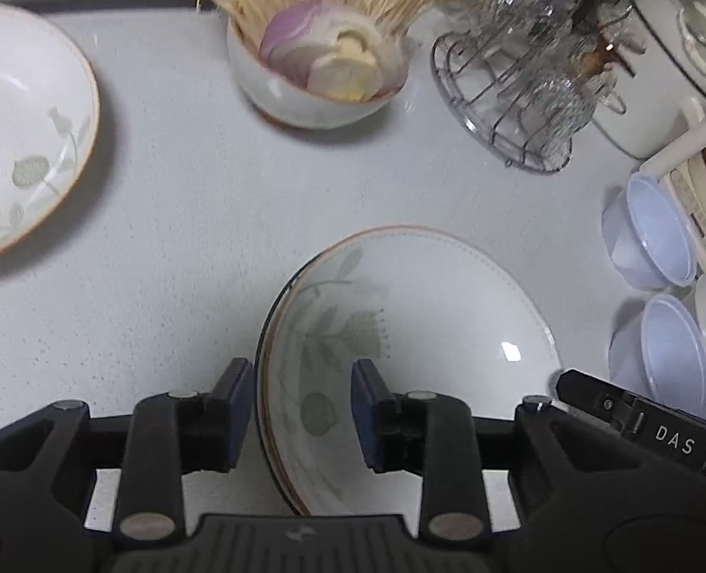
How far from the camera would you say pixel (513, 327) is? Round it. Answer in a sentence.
The z-distance from the camera to pixel (513, 327) is 30cm.

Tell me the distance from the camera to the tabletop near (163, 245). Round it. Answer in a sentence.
Along the camera's viewing axis, the tabletop near (163, 245) is 27cm out.

